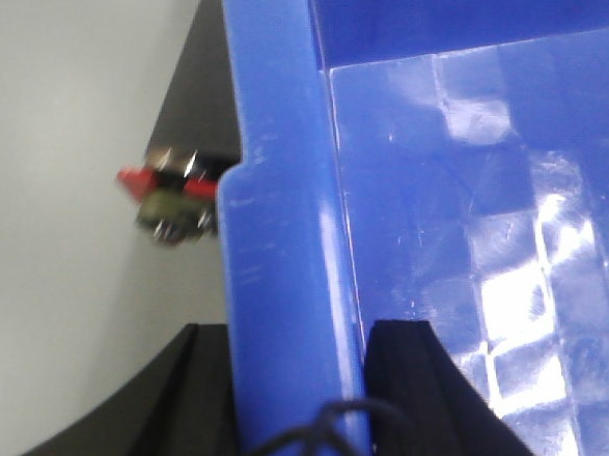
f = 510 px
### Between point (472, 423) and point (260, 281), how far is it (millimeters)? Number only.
40

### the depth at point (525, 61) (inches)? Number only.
10.8

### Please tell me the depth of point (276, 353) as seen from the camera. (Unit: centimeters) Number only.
8.8

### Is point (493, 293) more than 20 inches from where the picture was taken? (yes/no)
no

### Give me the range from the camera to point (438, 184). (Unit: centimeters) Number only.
26.5

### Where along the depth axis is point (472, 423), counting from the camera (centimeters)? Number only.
7.7

